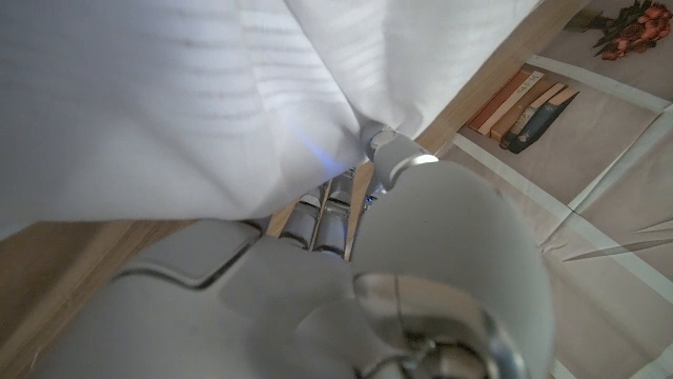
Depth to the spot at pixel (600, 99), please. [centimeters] 33.5 cm
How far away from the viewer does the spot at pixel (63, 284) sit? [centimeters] 15.0 cm
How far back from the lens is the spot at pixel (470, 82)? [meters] 0.319 m
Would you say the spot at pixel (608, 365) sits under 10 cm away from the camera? No
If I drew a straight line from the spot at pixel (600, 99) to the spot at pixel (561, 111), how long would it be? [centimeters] 4.6 cm
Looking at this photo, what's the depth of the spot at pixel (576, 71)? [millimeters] 357 mm
